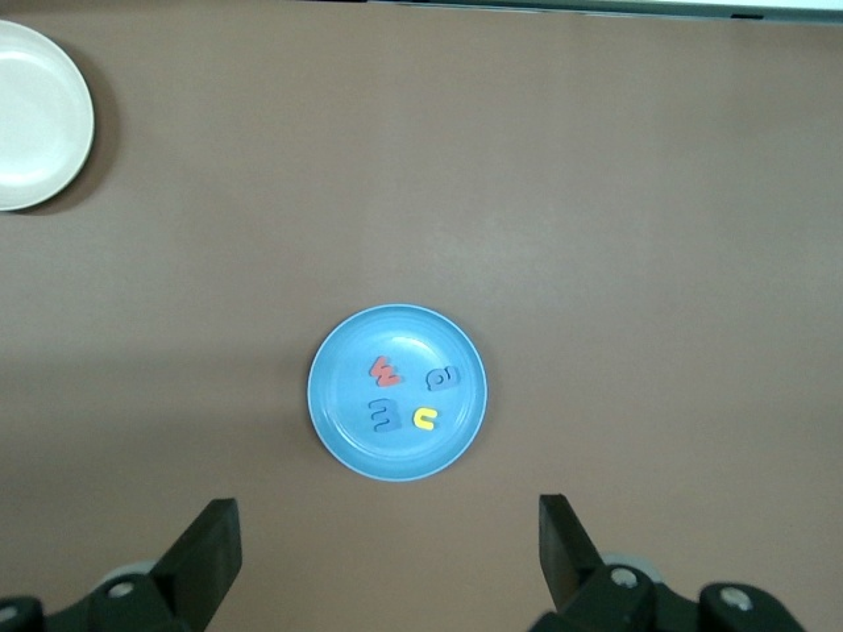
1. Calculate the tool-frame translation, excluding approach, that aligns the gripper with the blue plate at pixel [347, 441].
72 mm to the left; 126 mm down
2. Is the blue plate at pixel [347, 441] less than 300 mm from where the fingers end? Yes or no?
no
